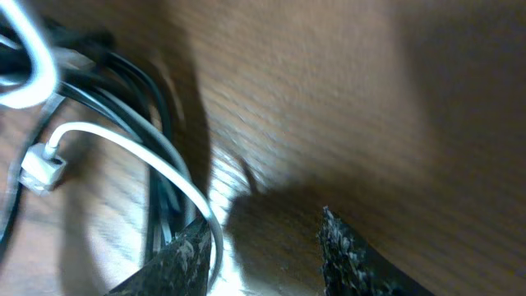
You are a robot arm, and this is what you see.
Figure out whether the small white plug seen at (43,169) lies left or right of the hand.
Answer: left
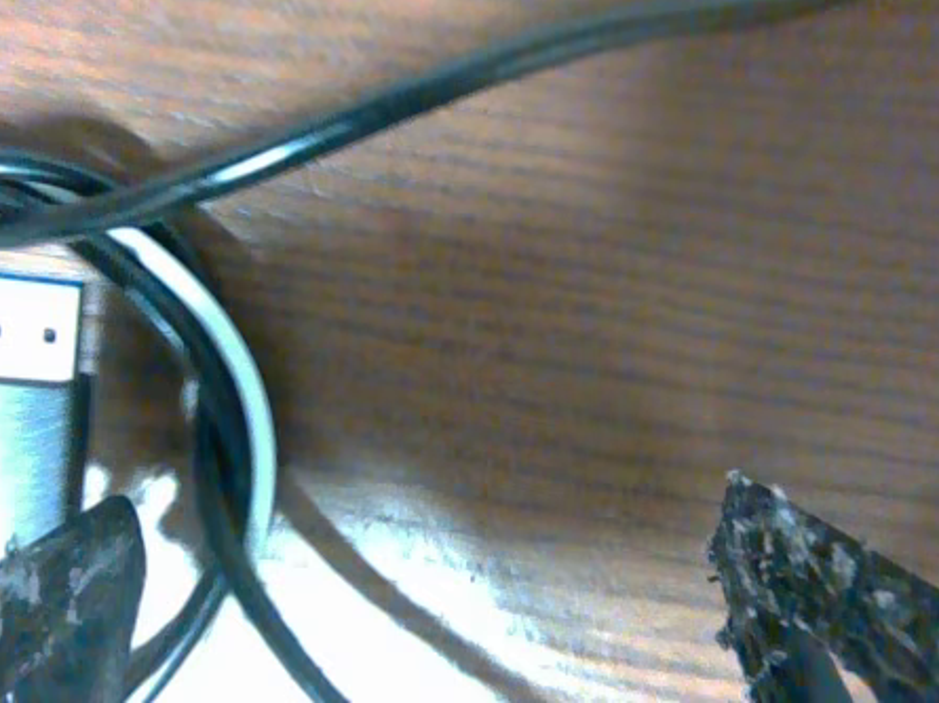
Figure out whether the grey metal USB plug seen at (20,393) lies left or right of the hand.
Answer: left
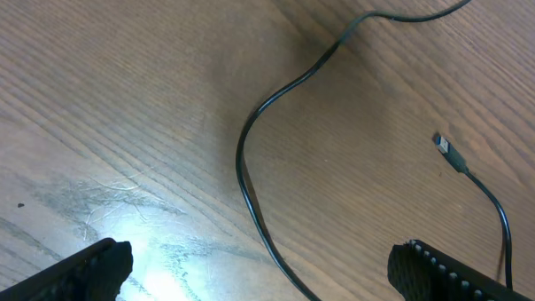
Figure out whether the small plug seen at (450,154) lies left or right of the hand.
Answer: right
